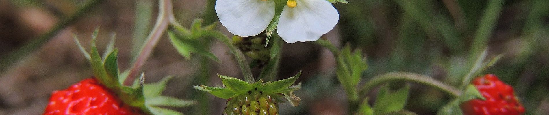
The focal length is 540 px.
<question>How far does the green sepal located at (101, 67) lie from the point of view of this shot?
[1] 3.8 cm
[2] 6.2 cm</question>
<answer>2</answer>
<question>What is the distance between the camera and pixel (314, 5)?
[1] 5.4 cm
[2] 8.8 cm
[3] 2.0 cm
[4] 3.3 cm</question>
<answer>1</answer>
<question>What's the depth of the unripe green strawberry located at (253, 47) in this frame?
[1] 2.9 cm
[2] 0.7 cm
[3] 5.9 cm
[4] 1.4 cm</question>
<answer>3</answer>
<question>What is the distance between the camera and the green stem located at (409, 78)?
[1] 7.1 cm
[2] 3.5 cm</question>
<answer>1</answer>
